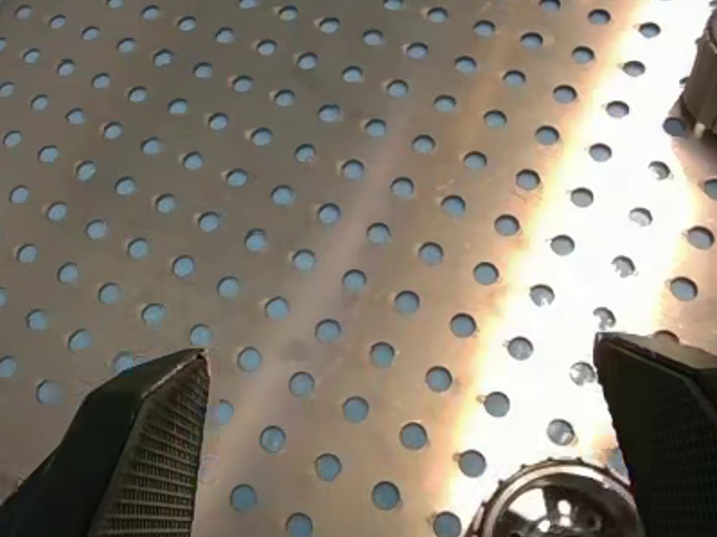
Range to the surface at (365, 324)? About 19.1 cm
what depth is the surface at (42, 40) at About 25.0 cm
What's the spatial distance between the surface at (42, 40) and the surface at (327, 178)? About 12.5 cm
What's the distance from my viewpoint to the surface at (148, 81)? About 23.6 cm
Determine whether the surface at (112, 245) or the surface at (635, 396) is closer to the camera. The surface at (635, 396)
